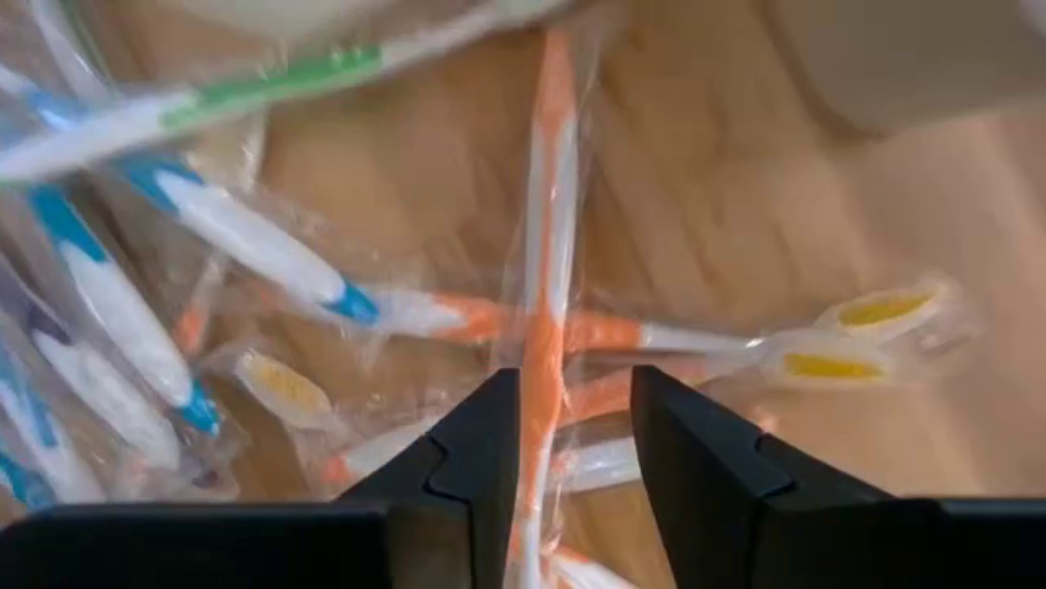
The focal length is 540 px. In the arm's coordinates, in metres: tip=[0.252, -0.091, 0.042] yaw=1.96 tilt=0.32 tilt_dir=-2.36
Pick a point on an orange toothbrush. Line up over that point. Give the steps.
Orange toothbrush: at (543, 246)
Where the gripper would land: (591, 350)
Gap right in the image ≈ -0.014 m
Gap up in the image ≈ 0.029 m
Image right, in the arm's axes = (cos(yaw), sin(yaw)) = (cos(1.96), sin(1.96)) = (-0.379, 0.925)
Image up, in the arm's axes = (-sin(yaw), cos(yaw)) = (-0.925, -0.379)
Move = gap right · image right + gap up · image up = -0.014 · (-0.379, 0.925) + 0.029 · (-0.925, -0.379) = (-0.022, -0.024) m
Target = tip + move = (0.252, -0.091) + (-0.022, -0.024) = (0.230, -0.115) m
Length of the move = √((-0.022)² + (-0.024)²) = 0.033 m
Lined up before the move (within 0.02 m)? 0.033 ≥ 0.02, so no
